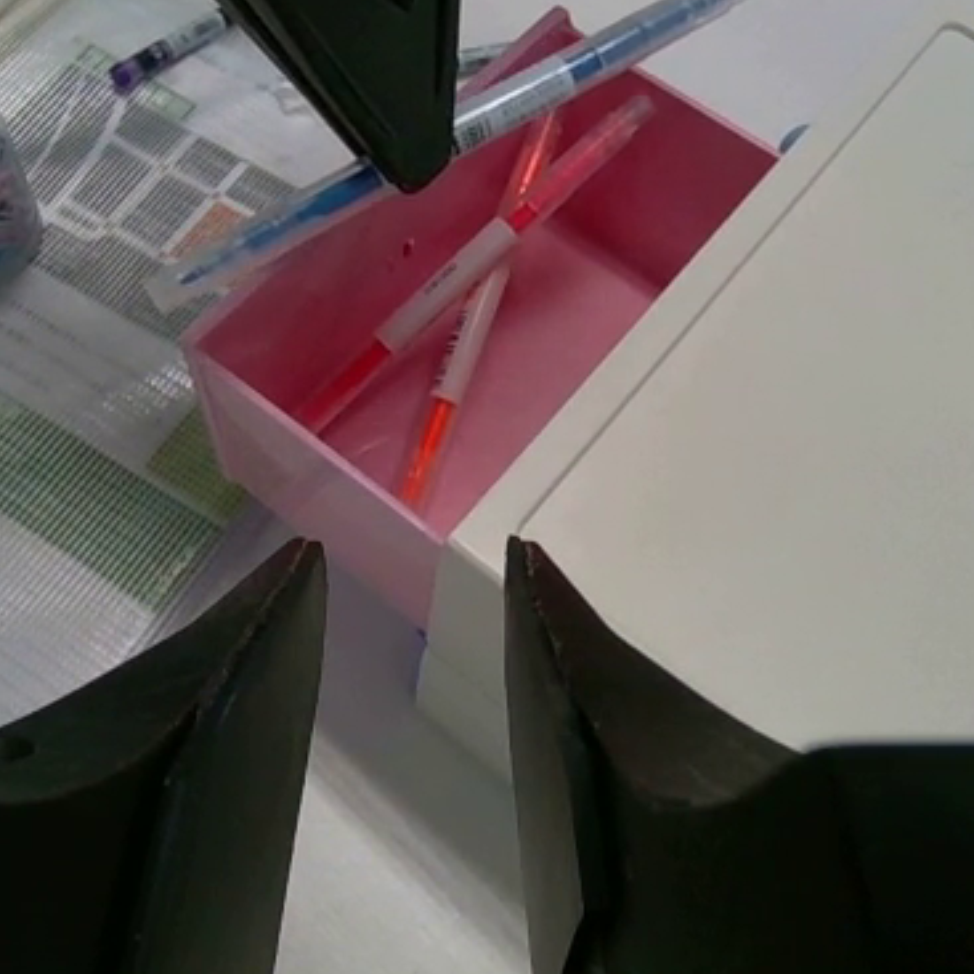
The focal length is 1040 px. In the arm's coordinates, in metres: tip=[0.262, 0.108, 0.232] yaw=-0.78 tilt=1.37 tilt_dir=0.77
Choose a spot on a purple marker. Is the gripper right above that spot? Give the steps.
Purple marker: at (157, 57)
Where the gripper would land: (377, 808)
Error right in the image ≈ -0.111 m
Error up in the image ≈ 0.315 m
Image right, in the arm's axes = (cos(yaw), sin(yaw)) = (cos(-0.78), sin(-0.78)) = (0.711, -0.703)
Image up, in the arm's axes = (-sin(yaw), cos(yaw)) = (0.703, 0.711)
Move = error right × image right + error up × image up = -0.111 × (0.711, -0.703) + 0.315 × (0.703, 0.711) = (0.143, 0.302) m
Goal = tip + move = (0.262, 0.108) + (0.143, 0.302) = (0.405, 0.410) m
Distance to move = √(0.143² + 0.302²) = 0.334 m
Lined up (within 0.02 m)? 0.334 ≥ 0.02, so no
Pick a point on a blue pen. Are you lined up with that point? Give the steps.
Blue pen: at (664, 22)
Where the gripper would land: (377, 808)
Error right in the image ≈ 0.055 m
Error up in the image ≈ 0.141 m
Image right, in the arm's axes = (cos(yaw), sin(yaw)) = (cos(-0.78), sin(-0.78)) = (0.711, -0.703)
Image up, in the arm's axes = (-sin(yaw), cos(yaw)) = (0.703, 0.711)
Move = error right × image right + error up × image up = 0.055 × (0.711, -0.703) + 0.141 × (0.703, 0.711) = (0.138, 0.062) m
Goal = tip + move = (0.262, 0.108) + (0.138, 0.062) = (0.400, 0.170) m
Distance to move = √(0.138² + 0.062²) = 0.151 m
Lined up (within 0.02 m)? 0.151 ≥ 0.02, so no
